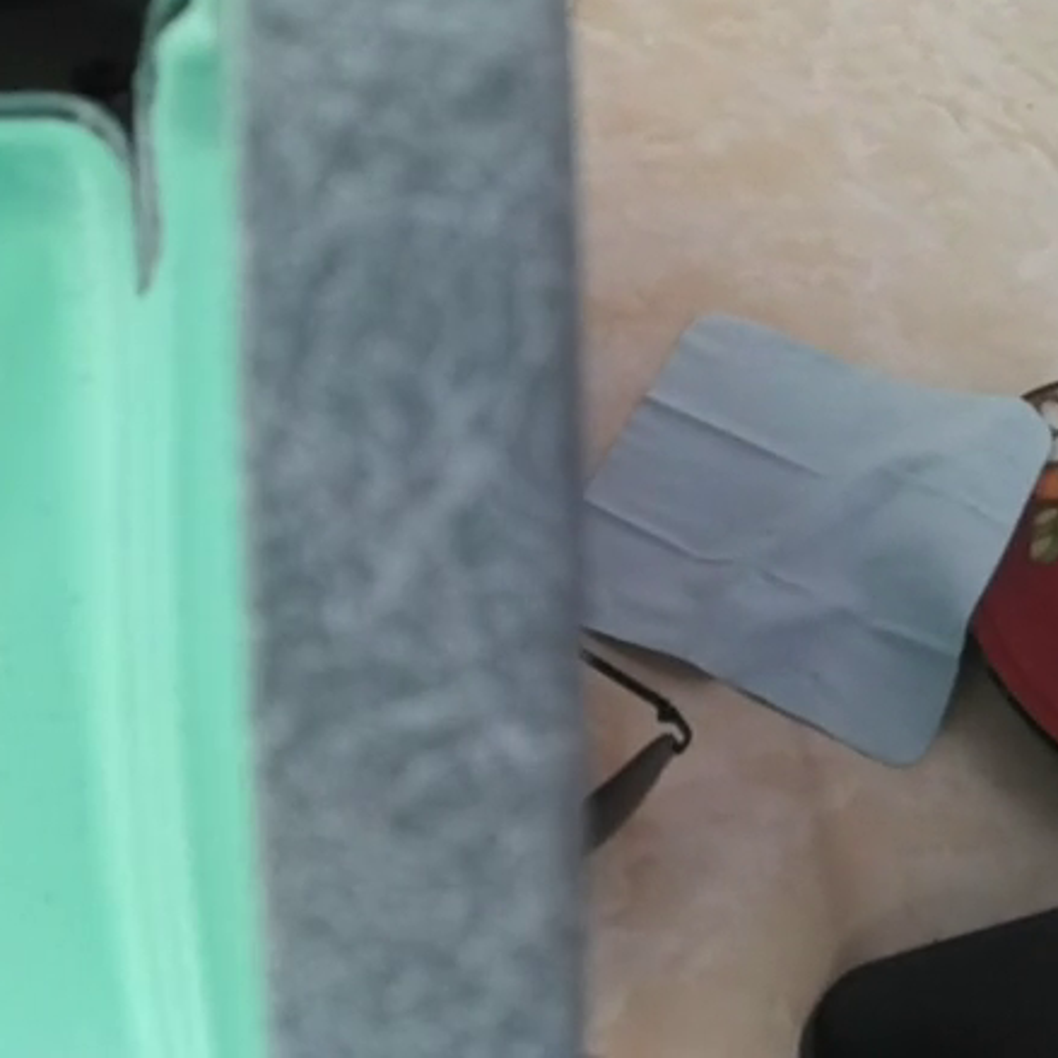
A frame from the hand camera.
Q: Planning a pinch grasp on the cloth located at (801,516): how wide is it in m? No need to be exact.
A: 0.13 m, roughly.
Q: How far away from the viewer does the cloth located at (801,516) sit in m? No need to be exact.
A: Somewhere near 0.39 m.
